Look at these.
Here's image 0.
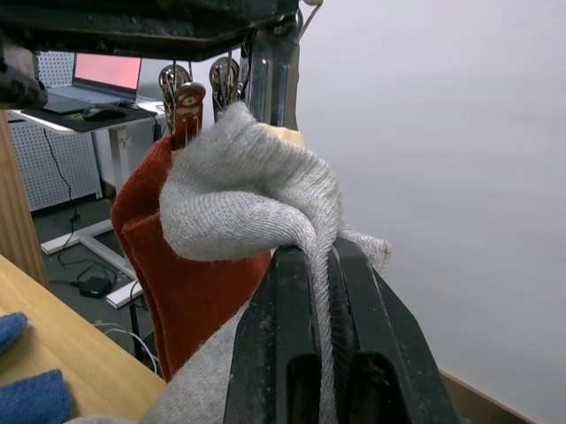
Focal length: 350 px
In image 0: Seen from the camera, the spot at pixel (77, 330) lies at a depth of 0.29 m.
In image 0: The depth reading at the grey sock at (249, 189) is 0.09 m.
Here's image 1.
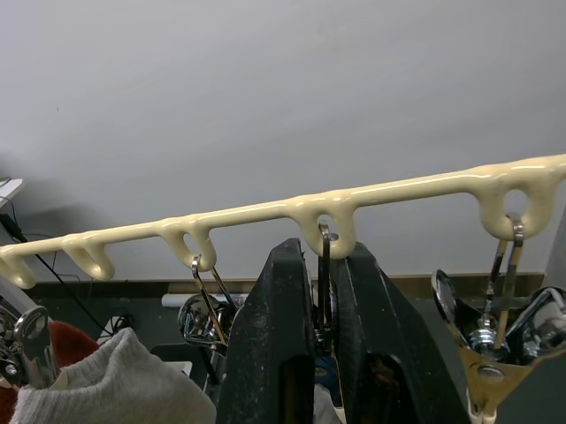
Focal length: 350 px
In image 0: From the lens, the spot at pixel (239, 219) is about 0.08 m away.
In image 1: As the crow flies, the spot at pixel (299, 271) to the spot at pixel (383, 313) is 0.02 m.
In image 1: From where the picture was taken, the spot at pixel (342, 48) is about 0.71 m away.
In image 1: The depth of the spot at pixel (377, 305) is 0.07 m.
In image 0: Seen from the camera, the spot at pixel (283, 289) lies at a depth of 0.07 m.
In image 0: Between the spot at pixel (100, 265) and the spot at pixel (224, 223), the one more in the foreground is the spot at pixel (224, 223).
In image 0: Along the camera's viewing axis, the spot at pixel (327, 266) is 0.08 m out.
